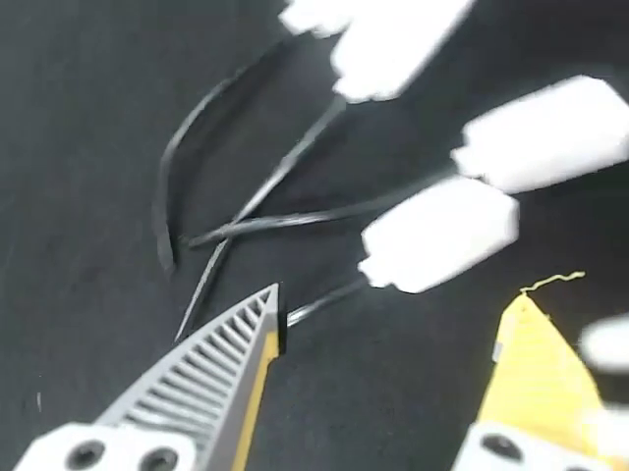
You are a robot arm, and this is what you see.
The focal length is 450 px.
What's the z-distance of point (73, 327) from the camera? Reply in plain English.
Close to 8.9 in.
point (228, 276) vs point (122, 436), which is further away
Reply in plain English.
Farther: point (228, 276)
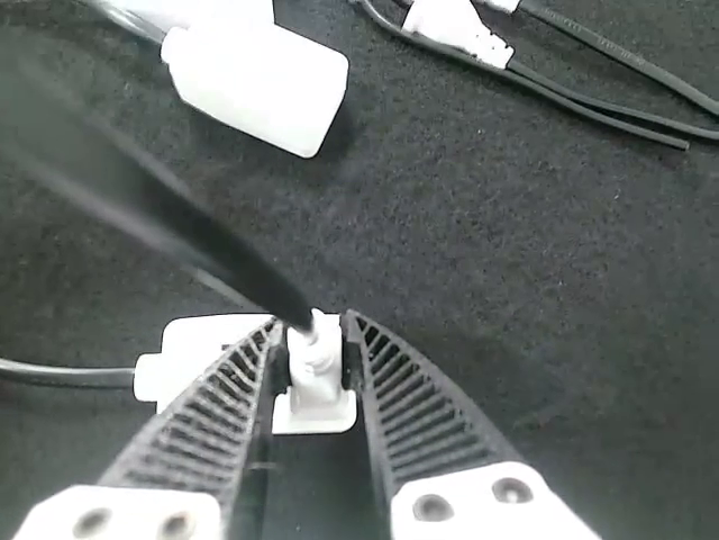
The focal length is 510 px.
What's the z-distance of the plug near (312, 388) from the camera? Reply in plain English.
Close to 4.8 in.
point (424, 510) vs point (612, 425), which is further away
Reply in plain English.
Farther: point (612, 425)
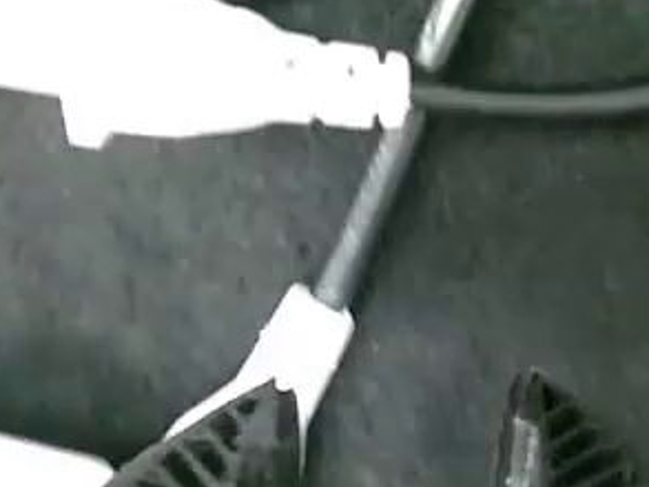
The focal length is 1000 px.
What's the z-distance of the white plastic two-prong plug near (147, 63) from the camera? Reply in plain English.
Close to 4.9 in.
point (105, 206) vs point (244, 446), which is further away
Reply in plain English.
Farther: point (105, 206)
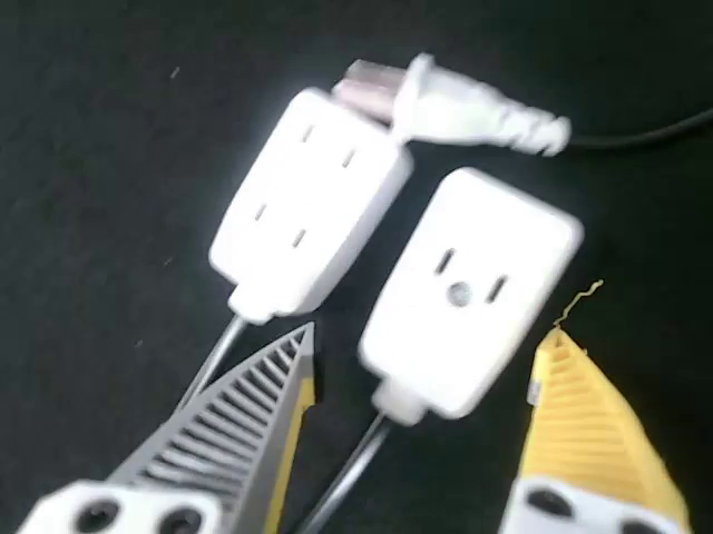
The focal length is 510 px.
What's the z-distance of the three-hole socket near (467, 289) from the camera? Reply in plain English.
Close to 4.2 in.
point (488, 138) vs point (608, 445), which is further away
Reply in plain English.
Farther: point (488, 138)
